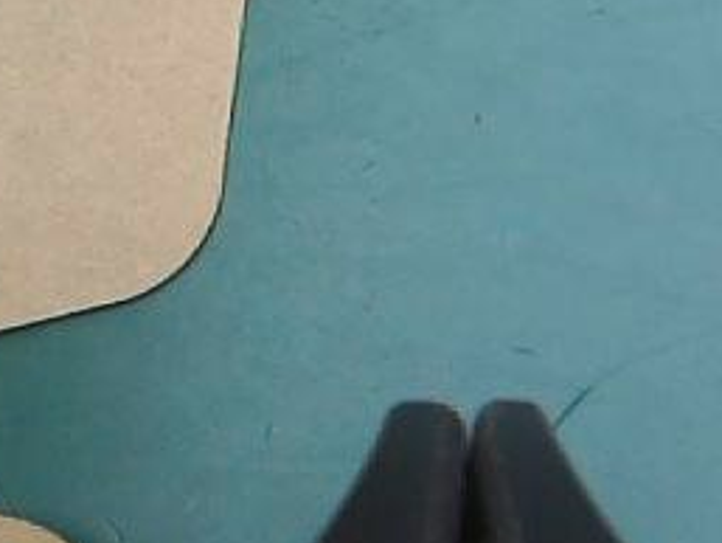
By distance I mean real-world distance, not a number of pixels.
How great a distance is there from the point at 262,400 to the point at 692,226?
0.232 ft

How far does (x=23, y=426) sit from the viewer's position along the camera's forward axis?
21.3 cm

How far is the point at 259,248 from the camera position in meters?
0.216

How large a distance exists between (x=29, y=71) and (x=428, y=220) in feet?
0.218

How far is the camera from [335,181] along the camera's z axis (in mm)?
217

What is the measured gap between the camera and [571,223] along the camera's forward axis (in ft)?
0.700

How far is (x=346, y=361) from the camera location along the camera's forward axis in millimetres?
211

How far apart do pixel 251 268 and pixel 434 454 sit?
11.1 cm

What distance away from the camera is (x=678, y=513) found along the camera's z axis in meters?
0.204

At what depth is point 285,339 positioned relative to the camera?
0.213 metres

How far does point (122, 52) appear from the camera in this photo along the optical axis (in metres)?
0.219

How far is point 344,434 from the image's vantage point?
0.684ft

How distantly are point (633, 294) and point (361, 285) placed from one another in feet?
0.137

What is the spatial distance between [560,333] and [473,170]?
2.9 centimetres

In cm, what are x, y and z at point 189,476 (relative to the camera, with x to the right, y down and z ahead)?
(-2.5, 3.0, 21.0)

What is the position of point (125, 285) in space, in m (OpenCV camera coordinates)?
(-0.035, 0.002, 0.212)

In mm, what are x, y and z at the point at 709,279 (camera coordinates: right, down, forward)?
(53, 1, 210)

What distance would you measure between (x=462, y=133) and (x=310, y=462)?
0.055 meters
